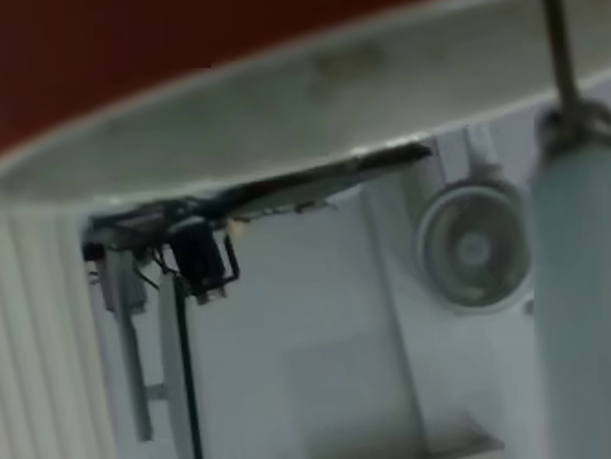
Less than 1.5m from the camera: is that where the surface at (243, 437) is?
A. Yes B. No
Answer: B
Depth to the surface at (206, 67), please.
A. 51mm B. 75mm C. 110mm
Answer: B
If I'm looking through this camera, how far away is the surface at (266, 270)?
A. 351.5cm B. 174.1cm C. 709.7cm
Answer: A
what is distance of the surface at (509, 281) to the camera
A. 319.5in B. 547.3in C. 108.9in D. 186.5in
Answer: C
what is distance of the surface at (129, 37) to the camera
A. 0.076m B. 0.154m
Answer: A
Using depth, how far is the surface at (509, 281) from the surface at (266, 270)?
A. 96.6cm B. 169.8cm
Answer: A
